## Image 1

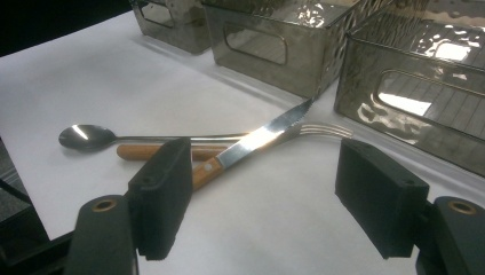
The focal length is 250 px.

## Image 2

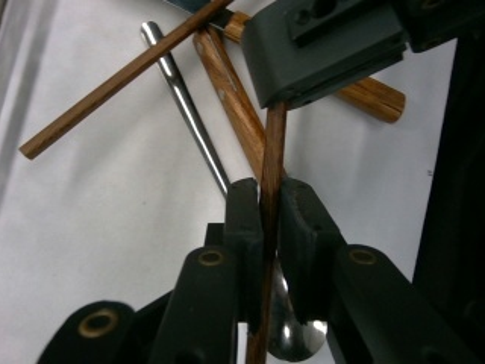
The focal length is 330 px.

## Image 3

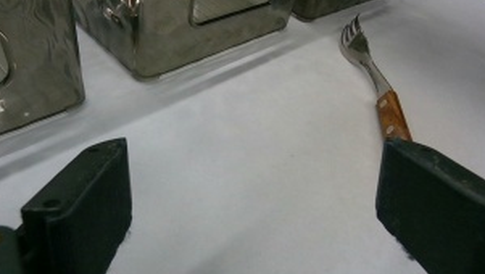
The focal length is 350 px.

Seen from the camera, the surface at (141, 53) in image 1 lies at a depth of 14.7 inches.
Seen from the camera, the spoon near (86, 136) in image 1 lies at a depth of 9.4 inches.
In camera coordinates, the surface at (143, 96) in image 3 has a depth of 8.4 inches.
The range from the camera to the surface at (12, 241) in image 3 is 2.3 inches.
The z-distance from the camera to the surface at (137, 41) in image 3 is 7.9 inches.
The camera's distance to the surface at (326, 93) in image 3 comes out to 9.8 inches.
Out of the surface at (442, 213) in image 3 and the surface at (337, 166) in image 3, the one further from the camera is the surface at (337, 166) in image 3.
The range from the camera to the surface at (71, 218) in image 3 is 2.4 inches.
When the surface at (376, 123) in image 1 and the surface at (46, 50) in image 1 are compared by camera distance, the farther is the surface at (46, 50) in image 1.
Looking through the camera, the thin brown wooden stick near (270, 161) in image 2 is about 3.8 inches away.
